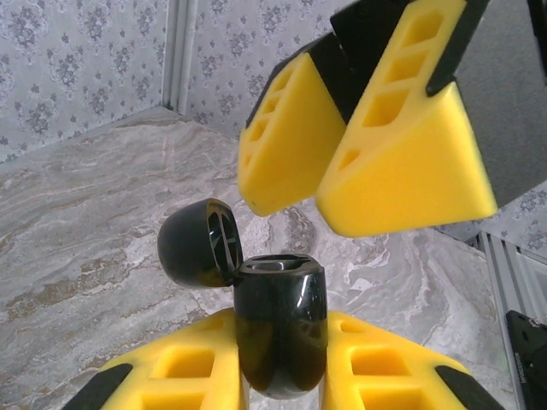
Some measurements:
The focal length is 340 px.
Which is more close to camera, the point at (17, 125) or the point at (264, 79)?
Of the point at (17, 125) and the point at (264, 79), the one in front from the camera's view is the point at (17, 125).
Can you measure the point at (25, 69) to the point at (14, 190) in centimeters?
The Euclidean distance from the point at (25, 69) to the point at (14, 190) measures 17.0 centimeters.
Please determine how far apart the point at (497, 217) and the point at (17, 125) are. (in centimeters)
The segment joining the point at (497, 217) and the point at (17, 125) has a length of 83.9 centimeters.
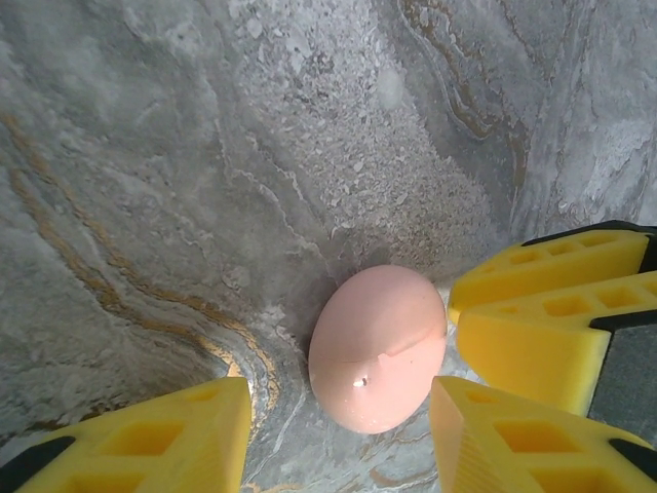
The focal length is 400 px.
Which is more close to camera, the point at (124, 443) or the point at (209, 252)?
Of the point at (124, 443) and the point at (209, 252), the one in front from the camera's view is the point at (124, 443).
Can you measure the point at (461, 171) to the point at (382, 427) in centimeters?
The Euclidean distance from the point at (461, 171) to the point at (382, 427) measures 10.1 centimeters.
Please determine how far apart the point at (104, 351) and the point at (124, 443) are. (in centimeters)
The segment joining the point at (104, 351) and the point at (124, 443) has a length of 2.3 centimeters.
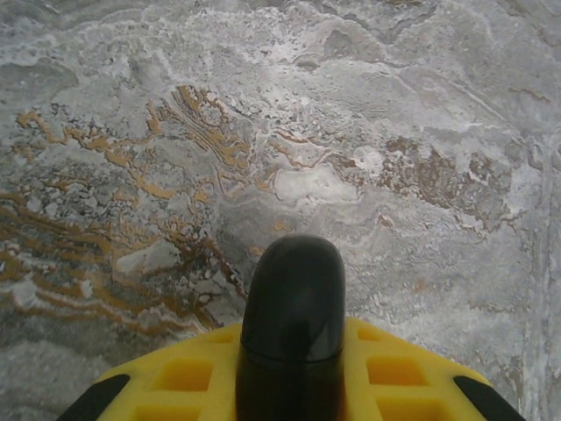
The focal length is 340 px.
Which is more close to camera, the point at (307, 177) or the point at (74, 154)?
Of the point at (307, 177) and the point at (74, 154), the one in front from the camera's view is the point at (74, 154).
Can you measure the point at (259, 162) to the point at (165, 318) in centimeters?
The Euclidean distance from the point at (259, 162) to the point at (165, 318) measures 5.8 centimeters.
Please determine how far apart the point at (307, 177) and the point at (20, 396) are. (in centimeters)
The segment joining the point at (307, 177) and the point at (20, 396) has a length of 10.5 centimeters.
